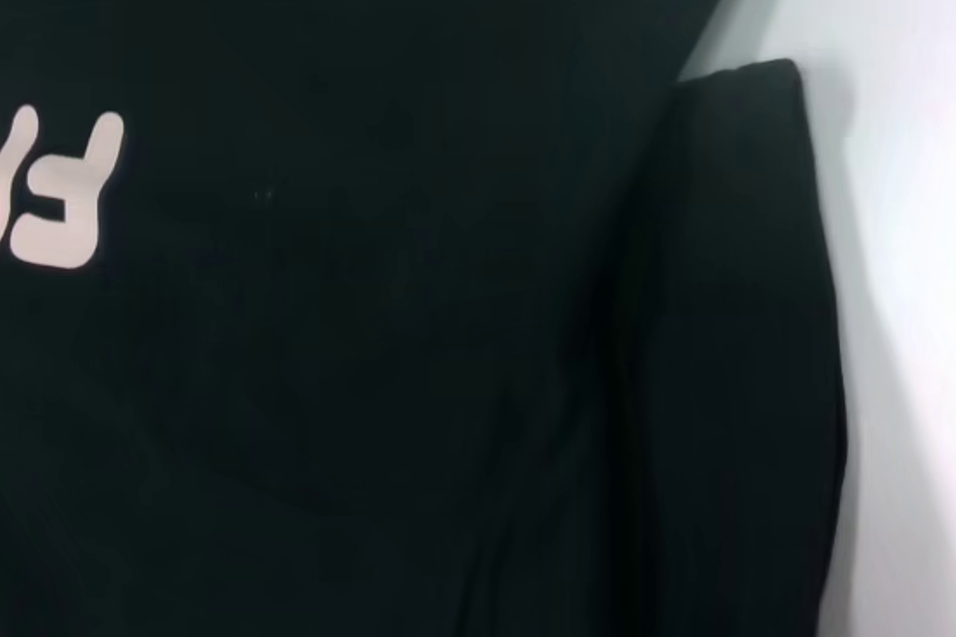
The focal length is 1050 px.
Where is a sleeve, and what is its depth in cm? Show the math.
Pixel: (743, 323)
Edge pixels: (599, 362), (838, 345)
Apparent size = sqrt((838 - 599)^2 + (362 - 345)^2) = 240 px
Real size: about 4.7 cm
Distance = focal length * real size / apparent size = 1050 * 4.7 / 240 = 20.6 cm
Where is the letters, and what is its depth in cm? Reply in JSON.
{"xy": [80, 190], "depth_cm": 30.1}
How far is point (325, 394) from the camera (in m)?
0.25
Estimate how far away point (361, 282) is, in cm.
25.1
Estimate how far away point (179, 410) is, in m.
0.27
